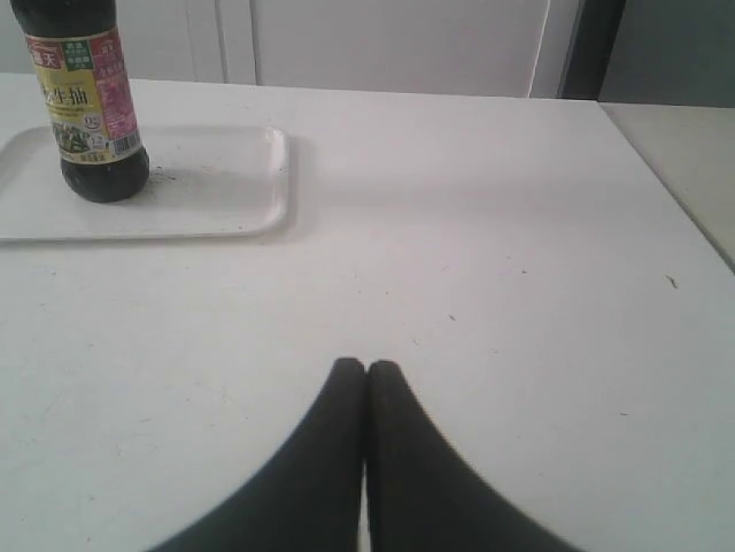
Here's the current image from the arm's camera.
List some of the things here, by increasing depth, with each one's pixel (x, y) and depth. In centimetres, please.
- soy sauce bottle: [75, 47], 39.1 cm
- white plastic tray: [204, 181], 50.1 cm

